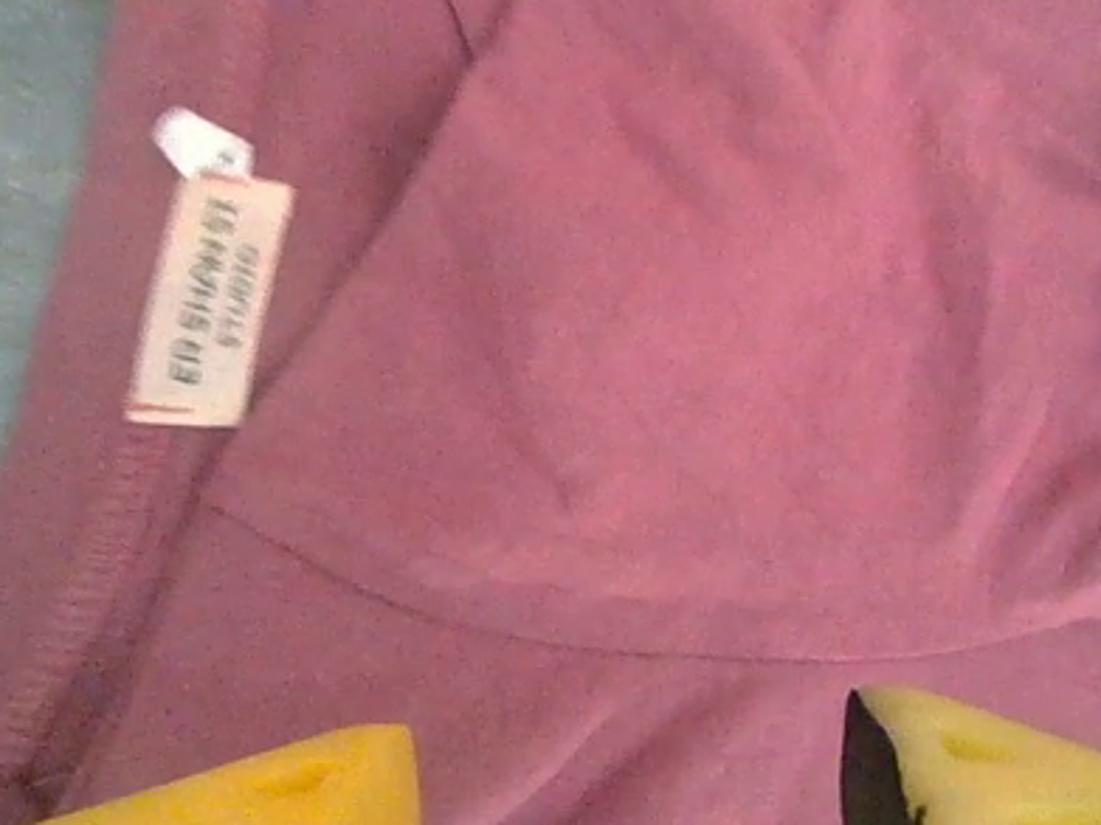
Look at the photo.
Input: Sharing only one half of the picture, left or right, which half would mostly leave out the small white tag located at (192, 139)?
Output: right
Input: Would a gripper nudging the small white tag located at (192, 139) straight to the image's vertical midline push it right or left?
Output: right
